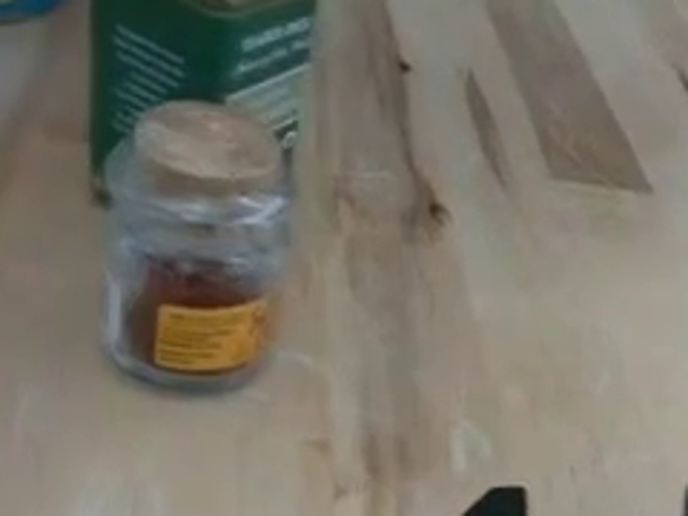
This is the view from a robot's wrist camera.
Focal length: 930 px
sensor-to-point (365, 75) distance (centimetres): 38.4
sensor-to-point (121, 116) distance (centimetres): 25.9
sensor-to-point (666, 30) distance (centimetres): 50.9
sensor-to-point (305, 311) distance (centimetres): 26.1
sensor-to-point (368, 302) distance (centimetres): 26.9
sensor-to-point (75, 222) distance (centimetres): 27.5
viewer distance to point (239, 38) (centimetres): 23.5
